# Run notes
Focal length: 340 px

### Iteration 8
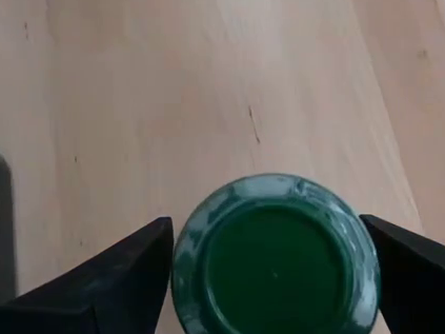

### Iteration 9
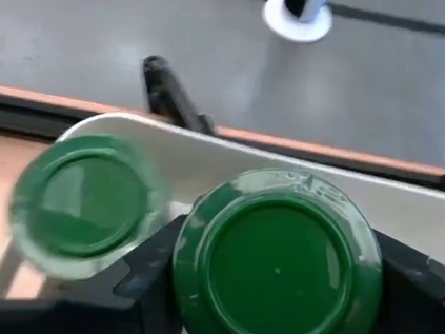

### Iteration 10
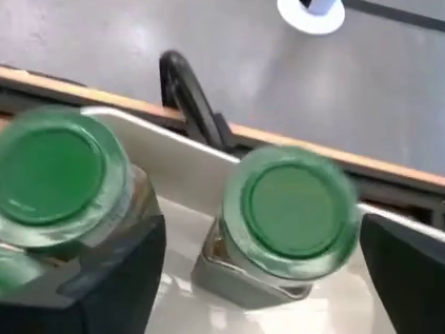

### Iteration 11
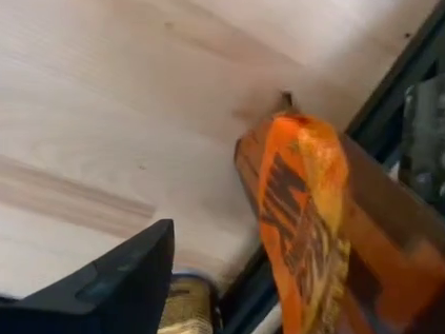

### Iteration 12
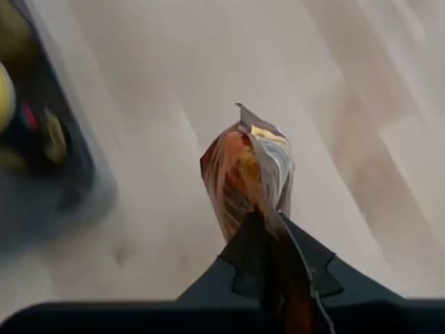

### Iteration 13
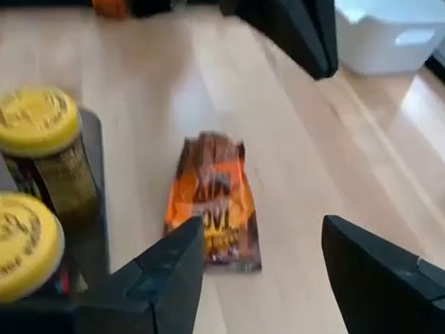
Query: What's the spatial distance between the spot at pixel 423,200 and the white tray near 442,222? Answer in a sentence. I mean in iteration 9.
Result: The straight-line distance between the spot at pixel 423,200 and the white tray near 442,222 is 0.6 inches.
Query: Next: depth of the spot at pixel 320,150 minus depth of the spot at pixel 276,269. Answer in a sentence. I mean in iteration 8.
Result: Compared with the spot at pixel 276,269, the spot at pixel 320,150 is farther from the lens by 4.5 inches.
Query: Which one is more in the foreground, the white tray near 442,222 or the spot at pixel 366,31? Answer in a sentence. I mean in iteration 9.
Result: The nearer to the camera, of the white tray near 442,222 and the spot at pixel 366,31, is the white tray near 442,222.
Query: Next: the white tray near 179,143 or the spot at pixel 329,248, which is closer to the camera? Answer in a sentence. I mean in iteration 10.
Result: Of the white tray near 179,143 and the spot at pixel 329,248, the camera is closer to the spot at pixel 329,248.
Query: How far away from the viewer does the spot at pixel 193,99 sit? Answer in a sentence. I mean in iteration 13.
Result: From where the picture was taken, the spot at pixel 193,99 is about 15.8 inches away.
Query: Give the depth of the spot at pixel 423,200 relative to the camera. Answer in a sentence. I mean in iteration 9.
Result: The spot at pixel 423,200 lies at roughly 6.8 inches from the camera.
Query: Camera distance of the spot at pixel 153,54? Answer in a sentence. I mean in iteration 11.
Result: The distance from the camera to the spot at pixel 153,54 is 5.4 inches.
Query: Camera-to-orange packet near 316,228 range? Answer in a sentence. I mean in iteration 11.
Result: The depth at the orange packet near 316,228 is 3.8 inches.
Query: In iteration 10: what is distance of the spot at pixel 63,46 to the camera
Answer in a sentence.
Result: The spot at pixel 63,46 lies at roughly 49.8 inches from the camera.
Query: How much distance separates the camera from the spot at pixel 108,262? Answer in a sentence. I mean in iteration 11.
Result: The spot at pixel 108,262 appears at a camera distance of 2.8 inches.
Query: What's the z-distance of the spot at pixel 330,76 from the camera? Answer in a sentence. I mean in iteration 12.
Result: The spot at pixel 330,76 is at a depth of 11.6 inches.
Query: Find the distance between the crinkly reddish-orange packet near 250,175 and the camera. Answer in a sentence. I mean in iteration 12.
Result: The distance from the camera to the crinkly reddish-orange packet near 250,175 comes out to 4.3 inches.
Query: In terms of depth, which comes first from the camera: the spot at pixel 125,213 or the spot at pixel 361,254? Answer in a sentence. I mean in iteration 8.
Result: Of the spot at pixel 125,213 and the spot at pixel 361,254, the camera is closer to the spot at pixel 361,254.
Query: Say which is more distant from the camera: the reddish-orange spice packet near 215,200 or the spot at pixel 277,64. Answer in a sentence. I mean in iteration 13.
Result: Of the pair the reddish-orange spice packet near 215,200 and the spot at pixel 277,64, the one farther out is the spot at pixel 277,64.
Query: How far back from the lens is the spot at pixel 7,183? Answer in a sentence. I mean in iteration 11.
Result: In camera coordinates, the spot at pixel 7,183 has a depth of 6.3 inches.
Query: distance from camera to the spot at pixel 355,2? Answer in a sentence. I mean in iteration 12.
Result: The distance from the camera to the spot at pixel 355,2 comes out to 12.3 inches.
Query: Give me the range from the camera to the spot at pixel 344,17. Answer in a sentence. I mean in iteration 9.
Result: The spot at pixel 344,17 lies at roughly 59.2 inches from the camera.
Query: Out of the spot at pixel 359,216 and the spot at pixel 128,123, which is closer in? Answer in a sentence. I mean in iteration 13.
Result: Comparing the spot at pixel 359,216 with the spot at pixel 128,123, the nearer to the camera is the spot at pixel 359,216.
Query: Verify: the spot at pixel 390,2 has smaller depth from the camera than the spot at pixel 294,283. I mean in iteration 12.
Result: Nope
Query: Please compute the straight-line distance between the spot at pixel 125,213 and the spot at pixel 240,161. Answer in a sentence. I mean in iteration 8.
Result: The distance from the spot at pixel 125,213 to the spot at pixel 240,161 is 2.7 inches.
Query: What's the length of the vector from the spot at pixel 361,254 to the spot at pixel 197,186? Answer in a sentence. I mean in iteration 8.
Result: Measured in 3D, the distance from the spot at pixel 361,254 to the spot at pixel 197,186 is 4.8 inches.
